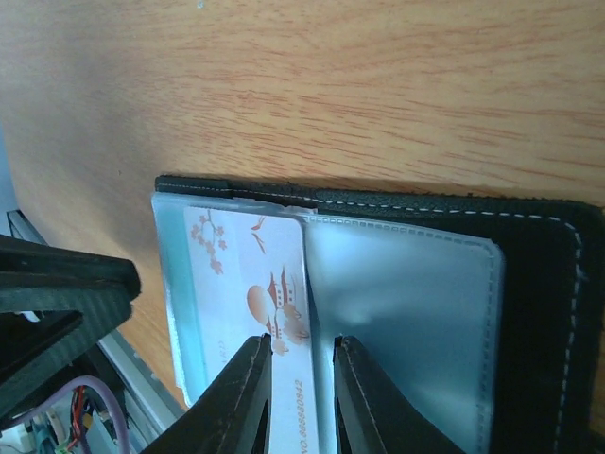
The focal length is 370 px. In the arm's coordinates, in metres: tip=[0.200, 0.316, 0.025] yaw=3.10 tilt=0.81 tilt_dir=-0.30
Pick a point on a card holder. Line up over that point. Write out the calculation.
Card holder: at (549, 240)
Where the gripper would land: (321, 344)
Gap right in the image ≈ 0.045 m
Gap up in the image ≈ 0.039 m
Image right, in the arm's axes = (cos(yaw), sin(yaw)) = (cos(3.10), sin(3.10)) = (-0.999, 0.042)
Image up, in the arm's axes = (-sin(yaw), cos(yaw)) = (-0.042, -0.999)
Move = gap right × image right + gap up × image up = 0.045 × (-0.999, 0.042) + 0.039 × (-0.042, -0.999) = (-0.047, -0.037) m
Target = tip + move = (0.200, 0.316) + (-0.047, -0.037) = (0.153, 0.279) m
Distance to move = √((-0.047)² + (-0.037)²) = 0.060 m
Lined up before moving (within 0.02 m)? 0.060 ≥ 0.02, so no
